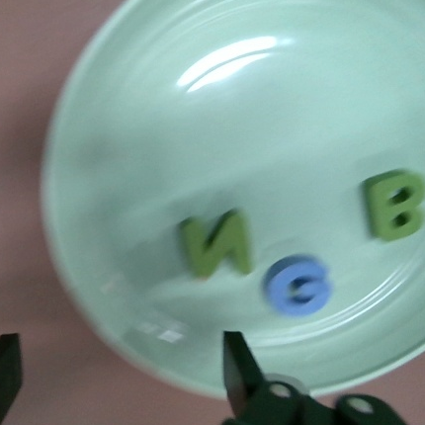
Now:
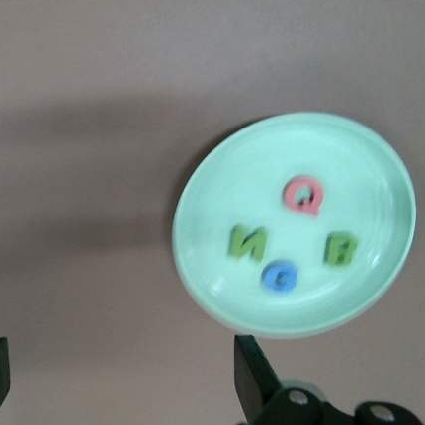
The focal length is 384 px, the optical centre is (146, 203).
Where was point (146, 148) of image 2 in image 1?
out of view
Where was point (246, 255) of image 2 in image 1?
[222, 268]
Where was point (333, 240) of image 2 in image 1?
[376, 193]
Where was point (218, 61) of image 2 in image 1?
out of view
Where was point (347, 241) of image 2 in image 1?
[403, 187]
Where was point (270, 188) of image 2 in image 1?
[222, 132]
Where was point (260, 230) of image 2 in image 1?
[231, 217]
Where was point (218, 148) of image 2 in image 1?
[75, 80]
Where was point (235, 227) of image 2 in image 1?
[185, 224]
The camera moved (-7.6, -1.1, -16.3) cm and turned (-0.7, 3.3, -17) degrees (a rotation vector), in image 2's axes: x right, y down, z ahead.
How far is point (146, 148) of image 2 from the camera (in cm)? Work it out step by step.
In image 1: out of view, so can't triangulate
Estimated depth ≈ 33.2 cm
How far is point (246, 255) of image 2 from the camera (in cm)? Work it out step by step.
In image 1: (222, 268)
Lens distortion: small
With the camera's turn undone = (222, 268) rotated by (0.7, -3.3, 17) degrees = (178, 279)
Parallax in x = 178 - 246 = -68 px
Pixels from centre = 178 - 146 = 32 px
Depth = (focal length * move right - pixels from centre * move ahead) / parallax = (384 * (-7.6) - 32 * (-16.3)) / (-68) = (-2918.4 - (-521.6)) / (-68) = -2396.8 / (-68) = 35.2 cm
